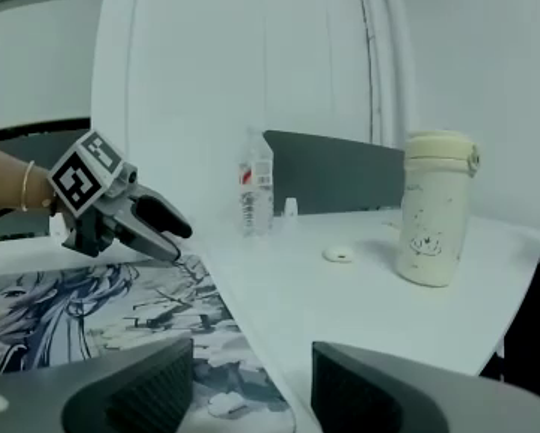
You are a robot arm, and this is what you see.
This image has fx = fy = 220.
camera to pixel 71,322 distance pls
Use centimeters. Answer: 15.1 cm
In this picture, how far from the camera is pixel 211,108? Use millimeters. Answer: 635 mm
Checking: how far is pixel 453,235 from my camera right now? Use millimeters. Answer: 234 mm
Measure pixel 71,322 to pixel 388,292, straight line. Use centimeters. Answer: 33.9 cm
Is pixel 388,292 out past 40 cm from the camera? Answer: nope
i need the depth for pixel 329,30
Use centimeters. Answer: 76.3 cm
